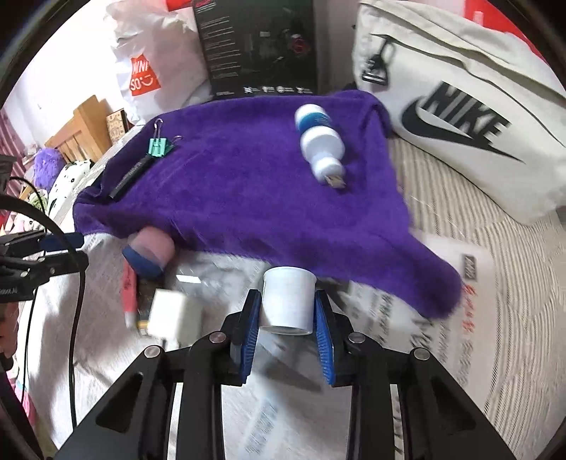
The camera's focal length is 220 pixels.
Prompt: Depth to the point at <316, 268>, please. I need it in centimeters.
Response: ~13 cm

Prompt: Distance of the point at <316, 268> relative to the point at <414, 131>, in centimeters?
Response: ~20 cm

Prompt: In this image, which is closer: the point at <269, 133> or the point at <327, 339>?
Response: the point at <327, 339>

Prompt: Need to know the nearer one: the point at <414, 131> or the point at <320, 382>.
Response: the point at <320, 382>

Prompt: From this vantage point, how far off is the point at <249, 138>, in centimeters?
Response: ~23 cm

Prompt: How far does the camera sit from the point at <414, 87>, in centimeters?
Response: ~16 cm

